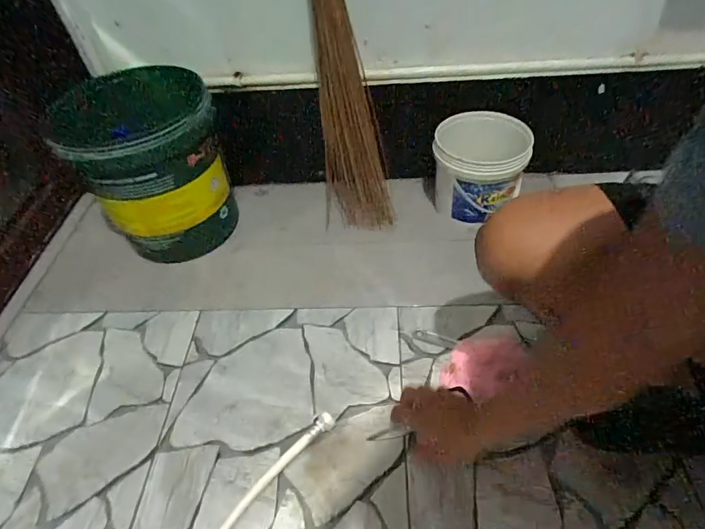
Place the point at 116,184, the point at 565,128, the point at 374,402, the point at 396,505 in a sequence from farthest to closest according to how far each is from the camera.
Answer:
the point at 565,128 → the point at 116,184 → the point at 374,402 → the point at 396,505

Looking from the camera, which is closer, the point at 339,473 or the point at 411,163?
the point at 339,473

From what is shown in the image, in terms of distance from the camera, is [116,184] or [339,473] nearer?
[339,473]

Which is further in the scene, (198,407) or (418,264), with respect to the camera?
(418,264)

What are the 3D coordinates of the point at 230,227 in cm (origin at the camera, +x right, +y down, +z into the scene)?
(-28.3, -8.5, 98.5)

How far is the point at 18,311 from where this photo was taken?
2.750 ft

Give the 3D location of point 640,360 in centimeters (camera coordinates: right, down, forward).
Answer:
(43.5, 14.5, 64.0)

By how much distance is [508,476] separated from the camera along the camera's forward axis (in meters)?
0.619

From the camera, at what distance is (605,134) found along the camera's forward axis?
1.011 meters

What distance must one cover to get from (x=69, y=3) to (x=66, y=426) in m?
0.788

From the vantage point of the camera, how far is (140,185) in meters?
0.798

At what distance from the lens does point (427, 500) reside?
61.5 cm

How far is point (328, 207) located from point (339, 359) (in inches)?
15.93

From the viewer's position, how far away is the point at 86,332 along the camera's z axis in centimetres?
83.7

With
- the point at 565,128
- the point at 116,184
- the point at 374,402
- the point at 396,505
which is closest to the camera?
the point at 396,505

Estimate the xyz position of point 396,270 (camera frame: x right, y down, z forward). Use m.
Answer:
(0.105, 0.014, 1.021)

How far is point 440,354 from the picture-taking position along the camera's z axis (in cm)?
76.5

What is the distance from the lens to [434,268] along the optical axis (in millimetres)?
1022

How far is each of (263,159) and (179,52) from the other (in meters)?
0.323

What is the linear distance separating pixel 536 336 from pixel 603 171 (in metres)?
0.588

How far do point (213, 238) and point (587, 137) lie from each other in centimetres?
91.8

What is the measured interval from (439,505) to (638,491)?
280mm

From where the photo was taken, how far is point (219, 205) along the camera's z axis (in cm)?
91.3
